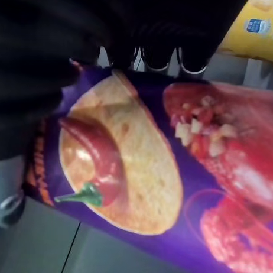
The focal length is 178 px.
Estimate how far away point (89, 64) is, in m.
0.075
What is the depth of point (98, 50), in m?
0.062
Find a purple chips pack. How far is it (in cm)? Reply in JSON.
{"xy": [193, 166], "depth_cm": 6.0}
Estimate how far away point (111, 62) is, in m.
0.089
